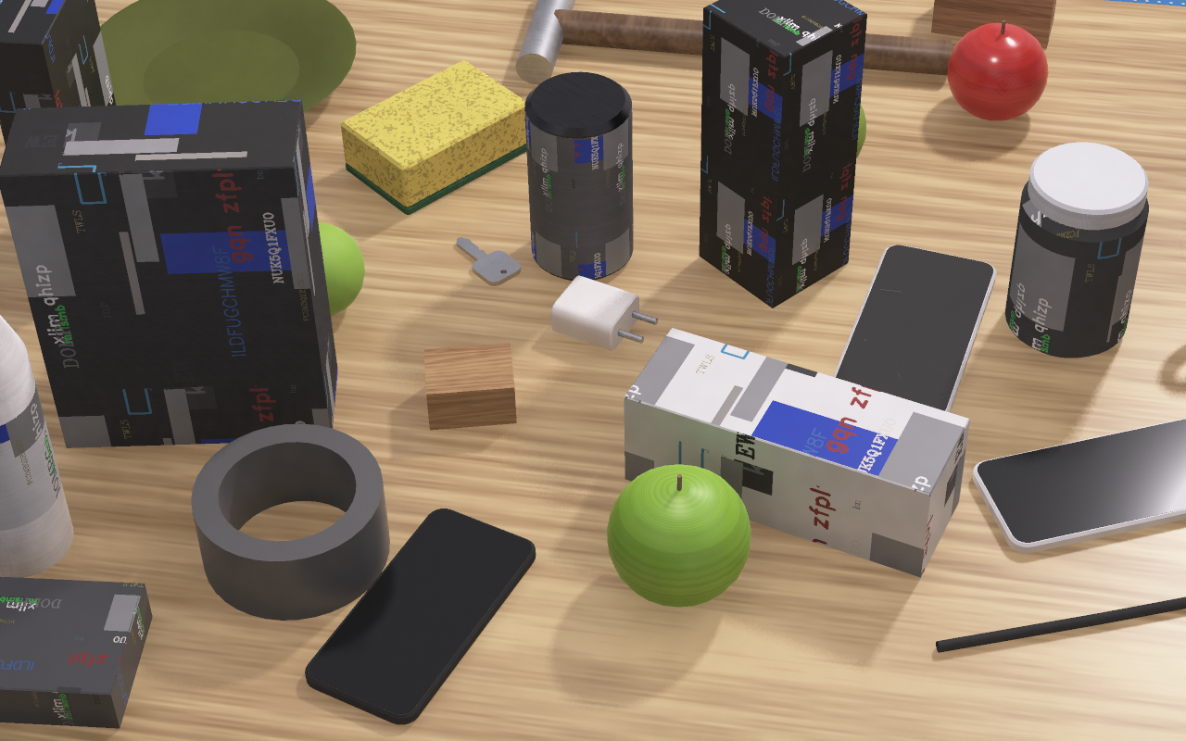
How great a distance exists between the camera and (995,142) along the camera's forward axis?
4.992 feet

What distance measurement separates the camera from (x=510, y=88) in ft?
5.180

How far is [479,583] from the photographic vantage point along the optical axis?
122.5 centimetres

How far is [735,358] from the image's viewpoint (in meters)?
1.267

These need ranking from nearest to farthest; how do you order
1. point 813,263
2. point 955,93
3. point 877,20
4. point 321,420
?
point 321,420
point 813,263
point 955,93
point 877,20

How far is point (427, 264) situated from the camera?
56.63 inches

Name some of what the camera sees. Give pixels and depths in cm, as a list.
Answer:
- box (172, 269): 122.7 cm
- phone (917, 325): 137.3 cm

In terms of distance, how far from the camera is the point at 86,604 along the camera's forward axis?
3.907ft

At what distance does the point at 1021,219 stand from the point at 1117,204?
6.2 centimetres

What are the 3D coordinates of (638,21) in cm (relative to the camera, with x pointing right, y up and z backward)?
(3.3, 25.0, -159.3)

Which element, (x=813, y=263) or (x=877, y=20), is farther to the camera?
(x=877, y=20)

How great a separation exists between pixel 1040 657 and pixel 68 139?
0.594m

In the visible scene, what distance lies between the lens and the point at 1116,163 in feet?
4.304

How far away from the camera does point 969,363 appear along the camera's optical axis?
1.359 metres

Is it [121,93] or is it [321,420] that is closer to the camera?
[321,420]

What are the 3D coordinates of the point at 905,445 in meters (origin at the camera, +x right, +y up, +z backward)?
(0.171, -0.041, -1.213)

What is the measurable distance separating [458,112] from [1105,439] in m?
0.485

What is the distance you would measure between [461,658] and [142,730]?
172mm
